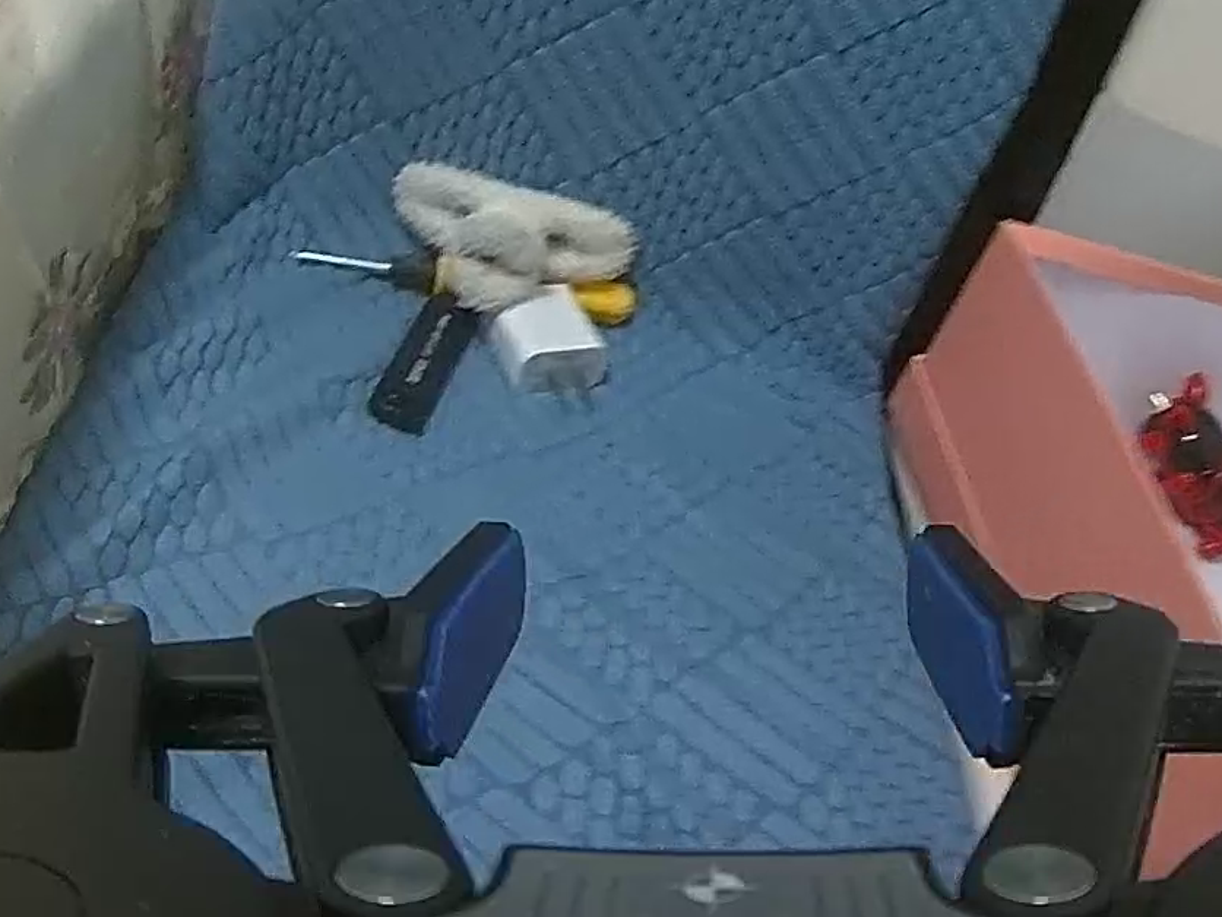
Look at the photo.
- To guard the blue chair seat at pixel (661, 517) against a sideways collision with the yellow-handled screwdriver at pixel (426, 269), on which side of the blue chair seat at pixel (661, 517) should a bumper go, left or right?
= left
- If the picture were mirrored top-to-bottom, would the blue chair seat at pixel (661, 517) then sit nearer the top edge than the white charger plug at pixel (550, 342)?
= yes
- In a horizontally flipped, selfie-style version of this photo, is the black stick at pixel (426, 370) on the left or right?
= right
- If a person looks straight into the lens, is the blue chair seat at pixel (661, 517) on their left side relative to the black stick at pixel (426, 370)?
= yes
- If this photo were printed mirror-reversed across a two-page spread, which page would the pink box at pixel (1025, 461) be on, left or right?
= left
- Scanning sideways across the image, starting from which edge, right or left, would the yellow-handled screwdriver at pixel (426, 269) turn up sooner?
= left
